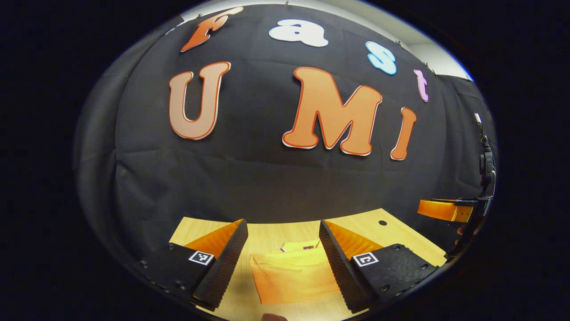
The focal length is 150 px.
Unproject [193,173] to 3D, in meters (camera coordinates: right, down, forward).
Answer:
(-0.333, 0.041, 0.442)

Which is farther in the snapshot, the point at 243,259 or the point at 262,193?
the point at 262,193

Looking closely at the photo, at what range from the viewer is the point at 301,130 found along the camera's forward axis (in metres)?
0.46

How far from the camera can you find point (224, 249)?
0.08m

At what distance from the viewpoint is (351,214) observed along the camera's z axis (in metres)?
0.70

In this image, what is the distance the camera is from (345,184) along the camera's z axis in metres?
0.60

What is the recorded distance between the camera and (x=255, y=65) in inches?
13.79

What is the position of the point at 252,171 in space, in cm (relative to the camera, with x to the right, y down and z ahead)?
(-11.1, 3.4, 48.9)

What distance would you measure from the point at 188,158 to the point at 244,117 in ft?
0.84

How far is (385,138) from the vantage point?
21.43 inches

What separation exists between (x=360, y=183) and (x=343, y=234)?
601 millimetres

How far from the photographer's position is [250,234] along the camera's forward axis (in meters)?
0.50

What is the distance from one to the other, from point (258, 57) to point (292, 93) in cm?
19.3

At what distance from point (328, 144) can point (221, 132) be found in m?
0.37

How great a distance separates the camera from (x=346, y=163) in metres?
0.55

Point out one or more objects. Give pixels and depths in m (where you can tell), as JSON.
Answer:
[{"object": "wooden table", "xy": [392, 234], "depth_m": 0.478}, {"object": "orange shirt", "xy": [291, 273]}]

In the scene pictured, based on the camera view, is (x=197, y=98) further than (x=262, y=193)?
No
